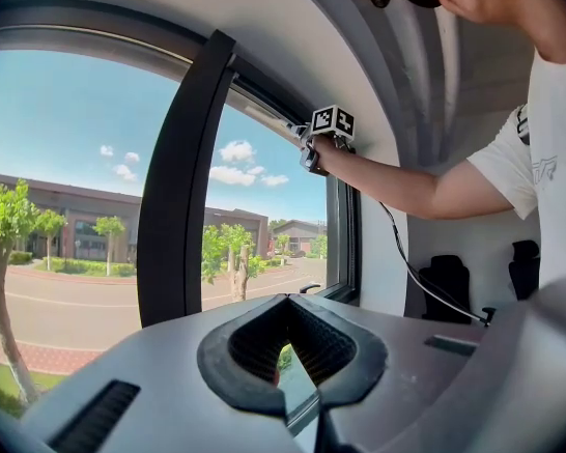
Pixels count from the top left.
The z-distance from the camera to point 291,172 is 68 centimeters.
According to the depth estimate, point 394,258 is 73 centimeters from the camera.
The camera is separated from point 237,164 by 48 centimeters.
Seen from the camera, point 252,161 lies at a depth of 52 centimeters.
